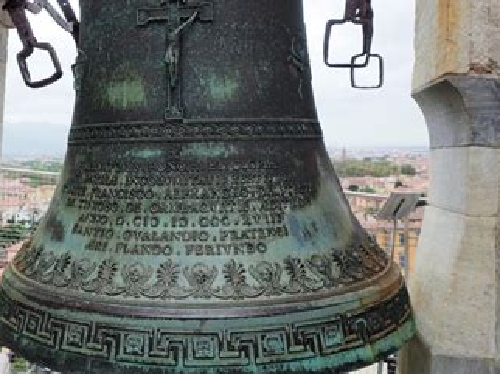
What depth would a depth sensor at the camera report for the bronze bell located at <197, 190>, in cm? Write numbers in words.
One hundred ninety-seven centimetres
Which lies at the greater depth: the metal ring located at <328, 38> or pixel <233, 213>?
The metal ring located at <328, 38>
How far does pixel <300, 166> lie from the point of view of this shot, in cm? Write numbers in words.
Two hundred nine centimetres
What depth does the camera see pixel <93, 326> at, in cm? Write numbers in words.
One hundred eighty-four centimetres
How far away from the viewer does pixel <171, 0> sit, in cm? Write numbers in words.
Two hundred eight centimetres
